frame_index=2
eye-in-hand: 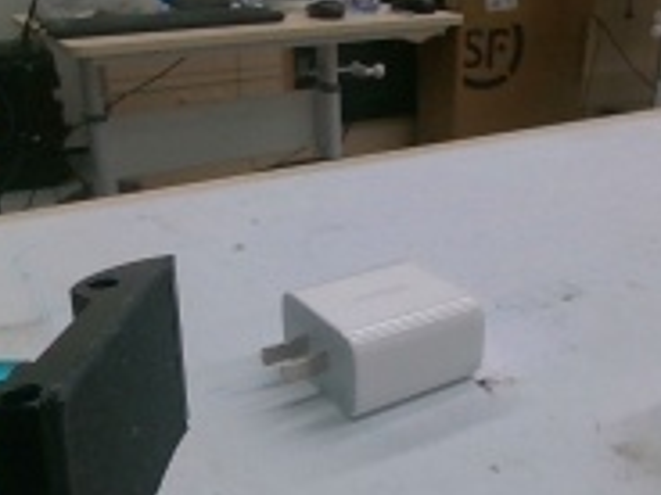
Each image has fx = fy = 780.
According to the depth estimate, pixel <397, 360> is 22.9 centimeters from the camera.
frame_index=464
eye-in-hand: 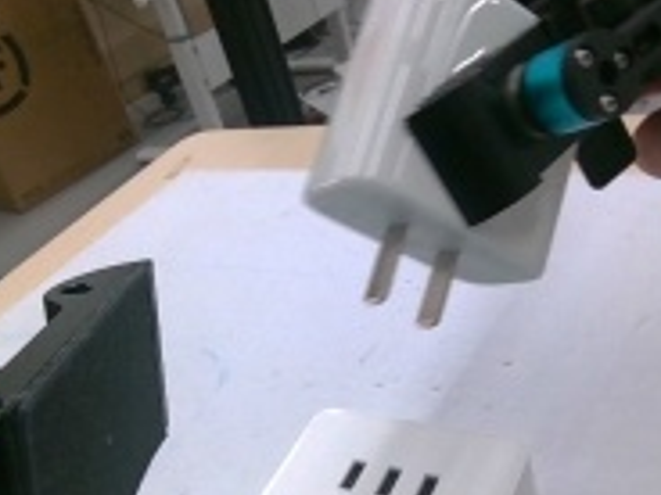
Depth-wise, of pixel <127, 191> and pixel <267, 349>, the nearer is pixel <267, 349>.
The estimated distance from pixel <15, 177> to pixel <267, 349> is 220.6 centimeters.
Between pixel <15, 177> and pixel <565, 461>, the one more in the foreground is pixel <565, 461>.
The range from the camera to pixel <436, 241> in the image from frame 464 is 14.6 centimeters.
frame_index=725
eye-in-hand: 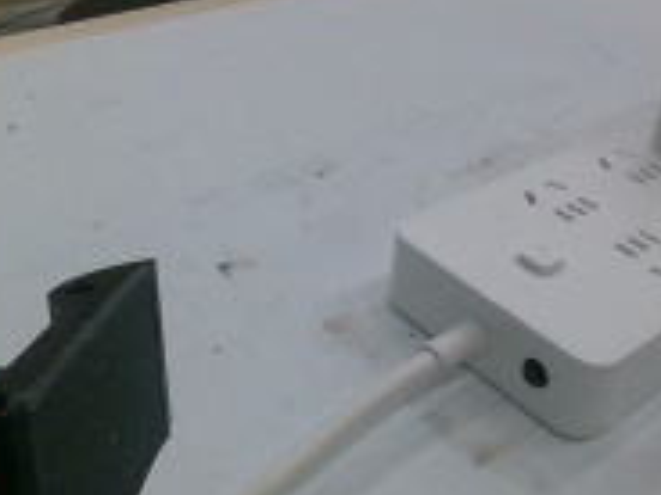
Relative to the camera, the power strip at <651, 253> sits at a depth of 24.4 centimeters.
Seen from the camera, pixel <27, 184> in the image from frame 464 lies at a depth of 241.8 centimeters.
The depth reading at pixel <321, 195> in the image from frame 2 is 43.0 centimeters.
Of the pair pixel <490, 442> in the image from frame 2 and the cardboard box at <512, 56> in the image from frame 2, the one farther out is the cardboard box at <512, 56> in the image from frame 2.
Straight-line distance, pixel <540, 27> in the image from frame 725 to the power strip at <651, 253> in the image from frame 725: 28.6 centimeters.
